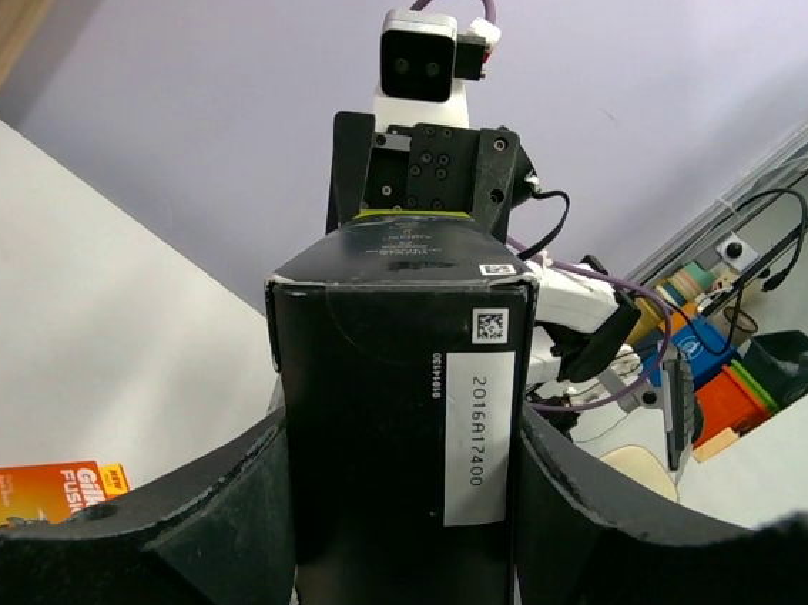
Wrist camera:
Given the gripper's current pointing direction, how far ahead of the fingertips is the orange pack @ (x=46, y=491)? (in inches) Number only.
Answer: 3.2
How far must the fingertips go to be at the black box @ (x=401, y=318)? (in inches) Number only.
Answer: 1.8
